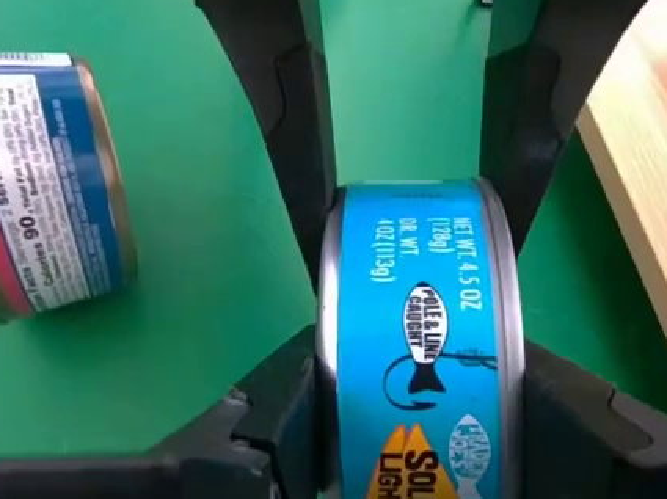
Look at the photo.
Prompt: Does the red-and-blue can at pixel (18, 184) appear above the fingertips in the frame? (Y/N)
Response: Y.

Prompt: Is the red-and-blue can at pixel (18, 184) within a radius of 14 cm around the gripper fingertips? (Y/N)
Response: Y.

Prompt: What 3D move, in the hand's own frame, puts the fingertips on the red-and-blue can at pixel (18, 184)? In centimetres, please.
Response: 9.9 cm to the left, 2.8 cm up and 3.5 cm forward.

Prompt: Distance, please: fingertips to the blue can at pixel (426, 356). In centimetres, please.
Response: 2.4 cm.

